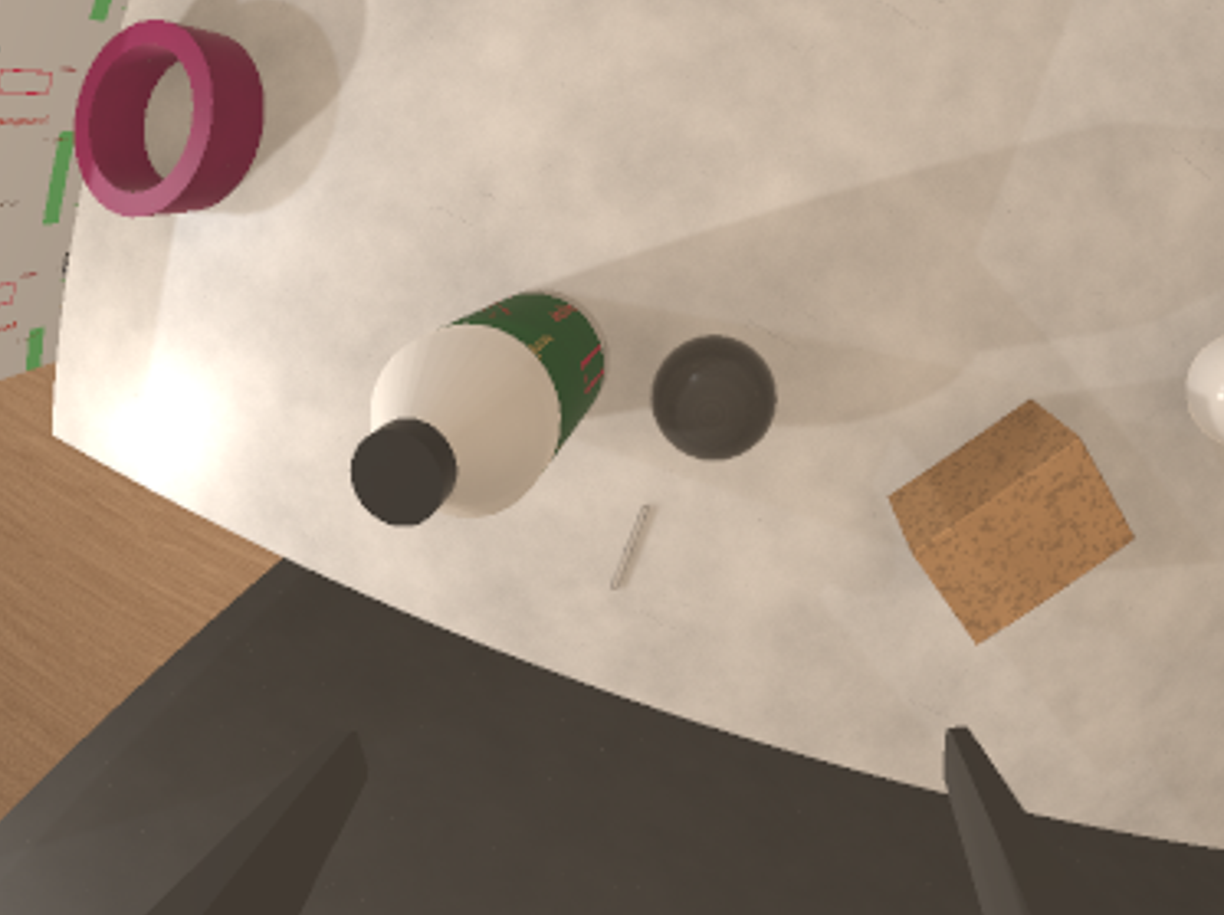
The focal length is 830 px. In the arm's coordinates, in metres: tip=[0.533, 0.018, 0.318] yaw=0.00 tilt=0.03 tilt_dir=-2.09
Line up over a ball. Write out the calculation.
Ball: at (713, 398)
Spot straight below the gripper: (711, 395)
Offset right in the image ≈ 0.001 m
Offset up in the image ≈ -0.002 m
Image right, in the arm's axes = (cos(yaw), sin(yaw)) = (cos(0.00), sin(0.00)) = (1.000, 0.000)
Image up, in the arm's axes = (-sin(yaw), cos(yaw)) = (0.000, 1.000)
Move = offset right × image right + offset up × image up = 0.001 × (1.000, 0.000) + (-0.002) × (0.000, 1.000) = (0.001, -0.002) m
Target = tip + move = (0.533, 0.018) + (0.001, -0.002) = (0.534, 0.016) m
Length of the move = √(0.001² + (-0.002)²) = 0.002 m
Lined up to begin with (within 0.02 m)? 0.002 < 0.02, so yes
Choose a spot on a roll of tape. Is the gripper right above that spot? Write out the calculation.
Roll of tape: at (126, 106)
Spot straight below the gripper: (711, 395)
Offset right in the image ≈ -0.315 m
Offset up in the image ≈ 0.170 m
Image right, in the arm's axes = (cos(yaw), sin(yaw)) = (cos(0.00), sin(0.00)) = (1.000, 0.000)
Image up, in the arm's axes = (-sin(yaw), cos(yaw)) = (0.000, 1.000)
Move = offset right × image right + offset up × image up = -0.315 × (1.000, 0.000) + 0.170 × (0.000, 1.000) = (-0.315, 0.170) m
Target = tip + move = (0.533, 0.018) + (-0.315, 0.170) = (0.218, 0.188) m
Length of the move = √((-0.315)² + 0.170²) = 0.358 m
Lined up (within 0.02 m)? 0.358 ≥ 0.02, so no
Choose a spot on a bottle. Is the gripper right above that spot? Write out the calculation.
Bottle: at (480, 408)
Spot straight below the gripper: (711, 395)
Offset right in the image ≈ -0.068 m
Offset up in the image ≈ 0.021 m
Image right, in the arm's axes = (cos(yaw), sin(yaw)) = (cos(0.00), sin(0.00)) = (1.000, 0.000)
Image up, in the arm's axes = (-sin(yaw), cos(yaw)) = (0.000, 1.000)
Move = offset right × image right + offset up × image up = -0.068 × (1.000, 0.000) + 0.021 × (0.000, 1.000) = (-0.068, 0.021) m
Target = tip + move = (0.533, 0.018) + (-0.068, 0.021) = (0.465, 0.039) m
Length of the move = √((-0.068)² + 0.021²) = 0.071 m
Lined up (within 0.02 m)? 0.071 ≥ 0.02, so no
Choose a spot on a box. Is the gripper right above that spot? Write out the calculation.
Box: at (1009, 519)
Spot straight below the gripper: (711, 395)
Offset right in the image ≈ 0.125 m
Offset up in the image ≈ -0.057 m
Image right, in the arm's axes = (cos(yaw), sin(yaw)) = (cos(0.00), sin(0.00)) = (1.000, 0.000)
Image up, in the arm's axes = (-sin(yaw), cos(yaw)) = (0.000, 1.000)
Move = offset right × image right + offset up × image up = 0.125 × (1.000, 0.000) + (-0.057) × (0.000, 1.000) = (0.125, -0.057) m
Target = tip + move = (0.533, 0.018) + (0.125, -0.057) = (0.658, -0.039) m
Length of the move = √(0.125² + (-0.057)²) = 0.137 m
Lined up (within 0.02 m)? 0.137 ≥ 0.02, so no
